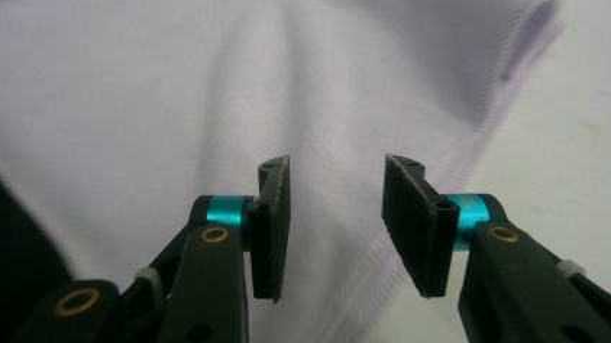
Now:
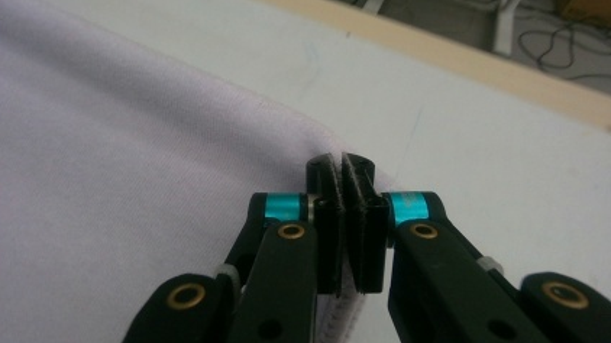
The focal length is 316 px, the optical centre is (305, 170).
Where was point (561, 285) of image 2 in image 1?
on the gripper
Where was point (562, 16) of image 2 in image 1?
out of view
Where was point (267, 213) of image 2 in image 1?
on the gripper
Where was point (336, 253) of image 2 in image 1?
on the gripper
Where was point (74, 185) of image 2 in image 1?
out of view
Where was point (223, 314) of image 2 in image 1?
on the gripper
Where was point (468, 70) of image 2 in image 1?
out of view
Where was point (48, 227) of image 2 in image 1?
out of view
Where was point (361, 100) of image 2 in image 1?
out of view
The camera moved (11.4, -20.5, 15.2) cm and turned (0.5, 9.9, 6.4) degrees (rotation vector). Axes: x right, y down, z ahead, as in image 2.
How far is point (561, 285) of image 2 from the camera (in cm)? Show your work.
Same point in image 1: it moves with the camera, so can't triangulate
Estimated depth ≈ 5.4 cm
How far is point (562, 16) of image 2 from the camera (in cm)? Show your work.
Same point in image 1: out of view, so can't triangulate
Estimated depth ≈ 159.3 cm
